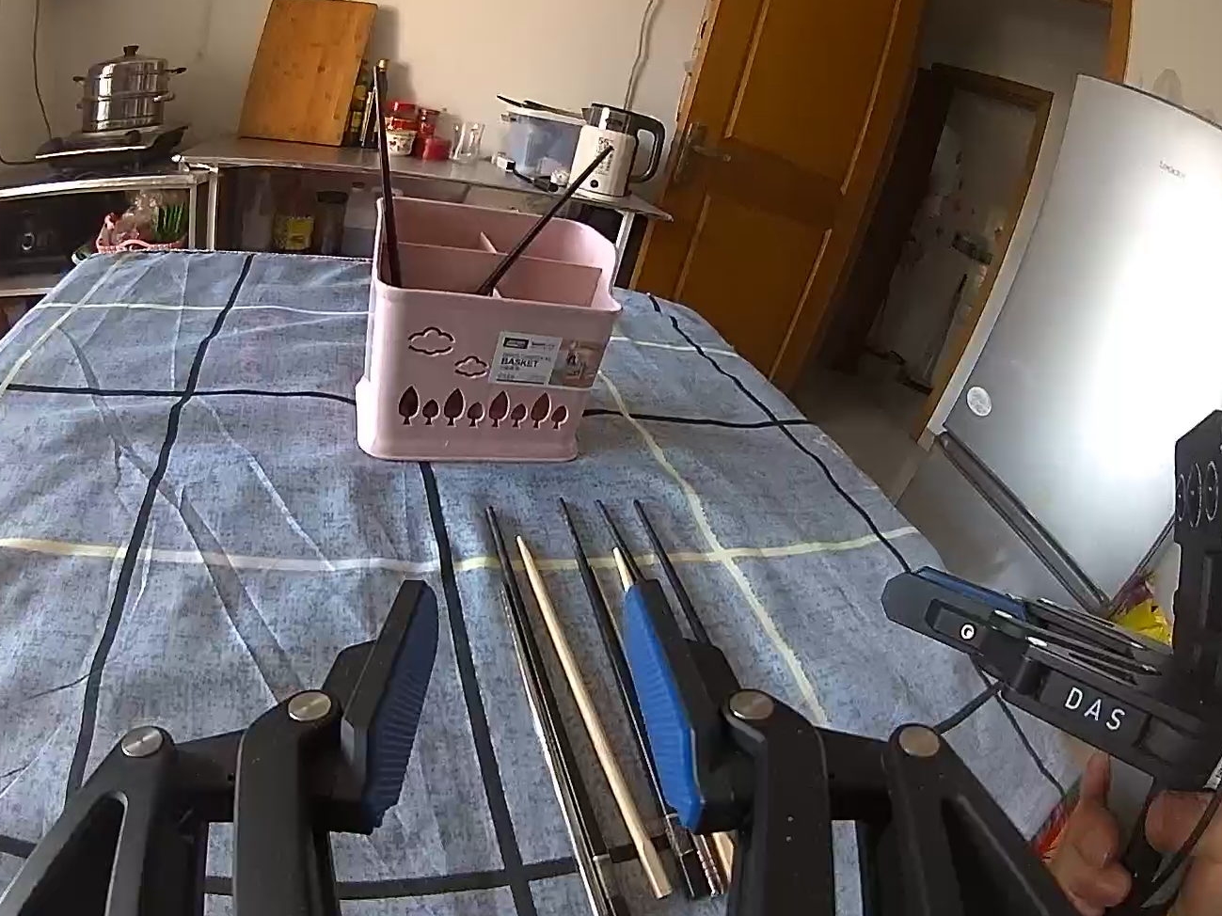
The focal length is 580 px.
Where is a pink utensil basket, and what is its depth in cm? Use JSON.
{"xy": [484, 362], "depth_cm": 33.3}
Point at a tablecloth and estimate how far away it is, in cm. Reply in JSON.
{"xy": [118, 541], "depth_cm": 23.3}
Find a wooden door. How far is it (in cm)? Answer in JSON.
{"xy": [786, 118], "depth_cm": 136.5}
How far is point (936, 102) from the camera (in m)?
2.229
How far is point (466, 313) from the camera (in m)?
0.310
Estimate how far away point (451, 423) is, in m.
0.354
